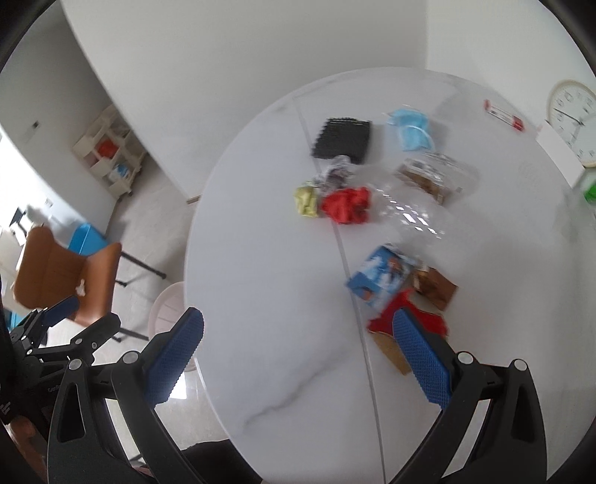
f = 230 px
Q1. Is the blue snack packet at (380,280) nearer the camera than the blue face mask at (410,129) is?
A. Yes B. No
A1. A.

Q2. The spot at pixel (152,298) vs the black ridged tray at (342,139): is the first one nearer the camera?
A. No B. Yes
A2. A.

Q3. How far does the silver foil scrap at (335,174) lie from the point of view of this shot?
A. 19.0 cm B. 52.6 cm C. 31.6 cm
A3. C.

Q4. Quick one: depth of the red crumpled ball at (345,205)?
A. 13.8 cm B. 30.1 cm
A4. B.

